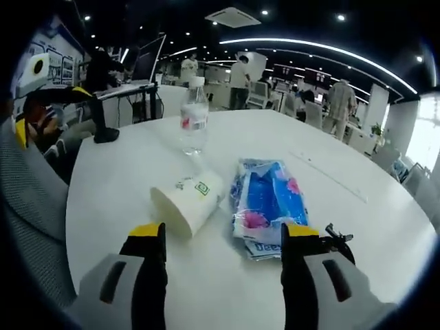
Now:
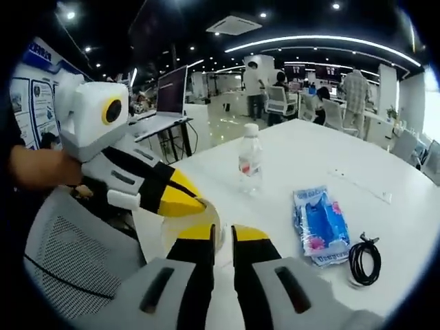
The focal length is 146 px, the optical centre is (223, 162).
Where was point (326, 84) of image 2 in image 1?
[312, 89]
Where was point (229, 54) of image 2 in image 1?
[223, 46]
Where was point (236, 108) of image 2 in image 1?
[218, 99]
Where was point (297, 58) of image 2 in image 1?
[290, 63]
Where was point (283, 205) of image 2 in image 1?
[224, 173]
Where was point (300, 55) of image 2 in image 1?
[294, 60]
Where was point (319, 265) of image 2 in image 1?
[254, 254]
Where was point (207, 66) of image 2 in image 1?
[199, 54]
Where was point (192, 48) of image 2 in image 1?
[187, 33]
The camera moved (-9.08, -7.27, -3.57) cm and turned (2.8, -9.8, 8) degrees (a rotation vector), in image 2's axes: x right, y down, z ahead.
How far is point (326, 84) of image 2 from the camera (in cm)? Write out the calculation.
Same point in image 1: (312, 89)
Lens distortion: too large to triangulate
Depth by eye ≈ 212.8 cm
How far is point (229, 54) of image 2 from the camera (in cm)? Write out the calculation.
Same point in image 1: (223, 46)
Lens distortion: too large to triangulate
Depth by eye ≈ 489.9 cm
